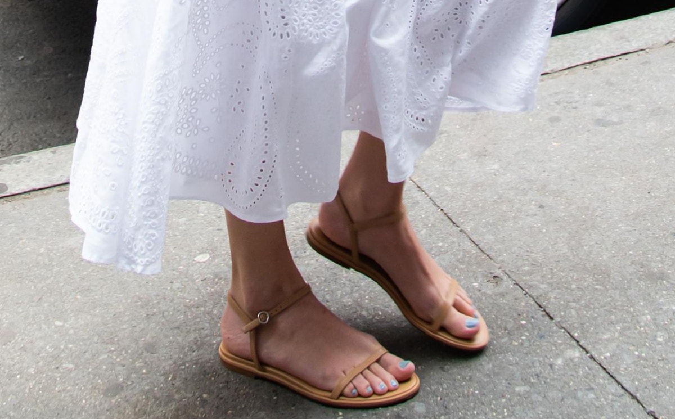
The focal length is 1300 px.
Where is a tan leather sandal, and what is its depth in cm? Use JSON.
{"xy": [299, 382], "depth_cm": 150.6}
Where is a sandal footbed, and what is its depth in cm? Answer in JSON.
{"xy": [314, 391], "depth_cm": 149.8}
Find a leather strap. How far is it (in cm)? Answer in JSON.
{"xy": [263, 318], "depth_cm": 151.1}
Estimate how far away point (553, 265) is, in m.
1.730
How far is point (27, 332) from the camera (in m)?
1.648
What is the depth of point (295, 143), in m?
1.330
